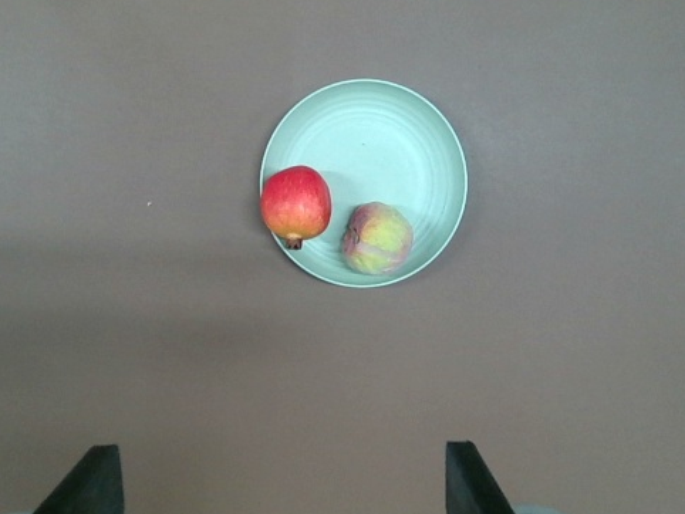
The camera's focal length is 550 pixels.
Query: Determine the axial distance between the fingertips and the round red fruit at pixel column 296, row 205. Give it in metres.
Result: 0.396 metres more.
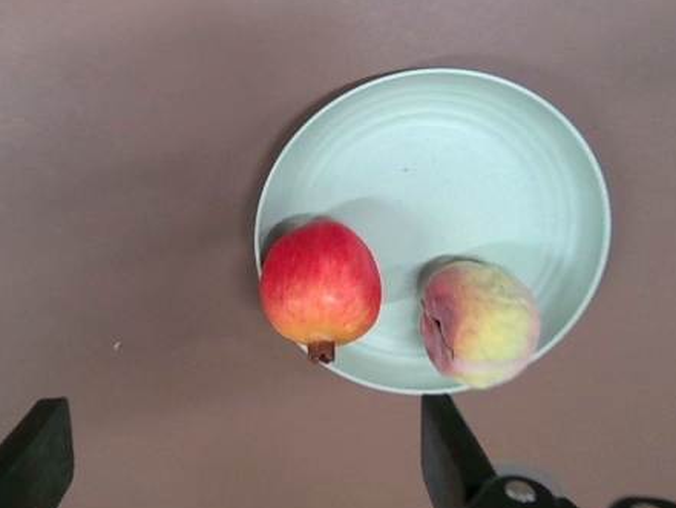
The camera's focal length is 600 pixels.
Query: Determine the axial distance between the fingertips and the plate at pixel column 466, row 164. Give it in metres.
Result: 0.226 metres more.
